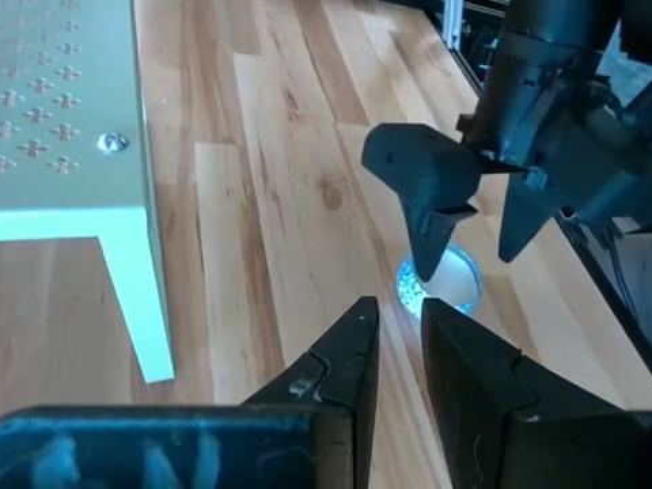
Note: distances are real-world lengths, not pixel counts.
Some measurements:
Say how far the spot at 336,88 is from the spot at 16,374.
38.7 cm or so.
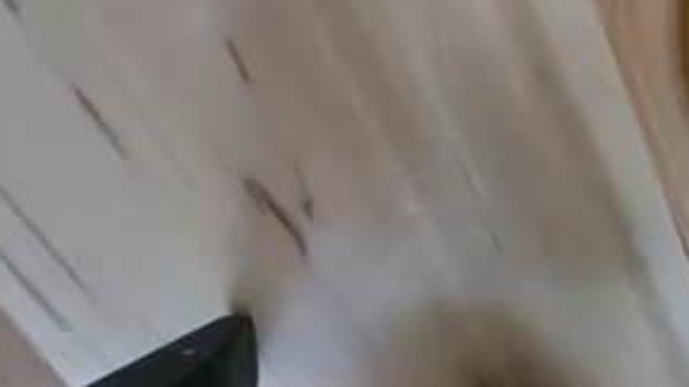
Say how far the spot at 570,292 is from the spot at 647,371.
2.1 cm or so.
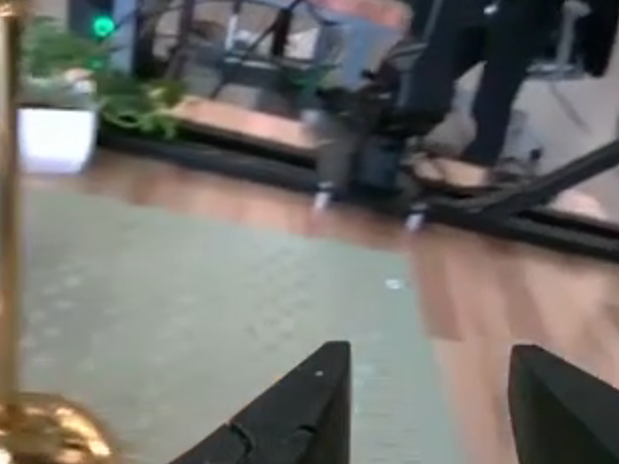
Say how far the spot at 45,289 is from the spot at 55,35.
37.3 cm or so.
